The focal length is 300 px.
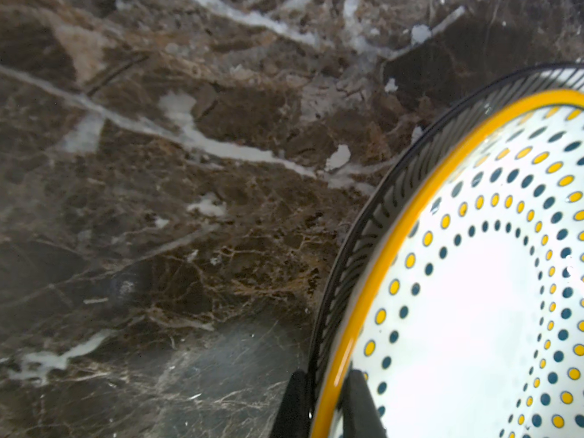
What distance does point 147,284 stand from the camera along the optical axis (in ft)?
0.382

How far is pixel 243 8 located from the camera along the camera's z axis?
0.338 feet

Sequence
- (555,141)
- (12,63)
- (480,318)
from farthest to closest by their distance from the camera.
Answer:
(480,318), (555,141), (12,63)

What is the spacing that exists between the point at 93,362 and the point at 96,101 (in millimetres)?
86

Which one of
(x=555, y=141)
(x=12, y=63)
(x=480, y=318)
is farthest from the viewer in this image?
(x=480, y=318)

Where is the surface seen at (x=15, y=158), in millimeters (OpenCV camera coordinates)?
(-82, -17, 99)

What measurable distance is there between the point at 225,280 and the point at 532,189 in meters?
0.143

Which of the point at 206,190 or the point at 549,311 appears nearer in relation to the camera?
the point at 206,190

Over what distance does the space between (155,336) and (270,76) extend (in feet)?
0.334

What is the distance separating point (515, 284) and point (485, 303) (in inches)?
0.85

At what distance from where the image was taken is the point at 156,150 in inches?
4.21

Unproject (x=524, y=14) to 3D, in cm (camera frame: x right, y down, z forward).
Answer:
(10.8, -8.9, 12.8)

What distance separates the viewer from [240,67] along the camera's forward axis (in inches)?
4.21

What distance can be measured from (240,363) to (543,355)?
174mm

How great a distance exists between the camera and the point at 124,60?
0.326 feet

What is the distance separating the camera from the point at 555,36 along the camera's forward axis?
0.134m

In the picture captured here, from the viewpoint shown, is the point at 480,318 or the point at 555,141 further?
the point at 480,318

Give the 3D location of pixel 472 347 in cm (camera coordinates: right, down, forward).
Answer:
(9.3, 6.2, 14.3)

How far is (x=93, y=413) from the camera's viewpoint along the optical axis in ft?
0.403

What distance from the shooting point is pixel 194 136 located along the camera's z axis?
10.9cm

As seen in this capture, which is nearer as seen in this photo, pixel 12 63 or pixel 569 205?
pixel 12 63

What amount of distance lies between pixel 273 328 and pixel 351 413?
0.063m

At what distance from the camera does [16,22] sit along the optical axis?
92mm
